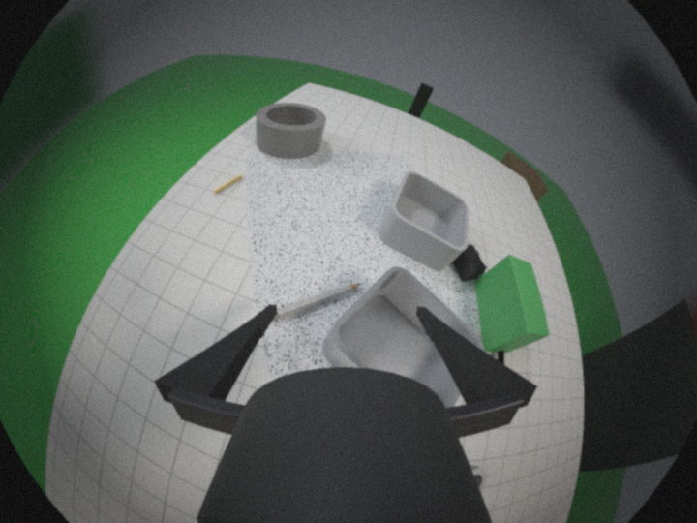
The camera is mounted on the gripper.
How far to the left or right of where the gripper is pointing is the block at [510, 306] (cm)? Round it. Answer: Just about 17 cm right.
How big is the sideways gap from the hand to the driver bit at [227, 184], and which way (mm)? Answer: Maybe 148 mm left.
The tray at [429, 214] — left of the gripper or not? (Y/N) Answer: N
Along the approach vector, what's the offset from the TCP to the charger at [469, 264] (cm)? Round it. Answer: 10 cm along the approach axis.
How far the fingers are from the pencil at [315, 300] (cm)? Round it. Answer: Around 5 cm to the pencil at [315, 300].
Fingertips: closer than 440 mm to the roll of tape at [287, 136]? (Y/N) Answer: Y
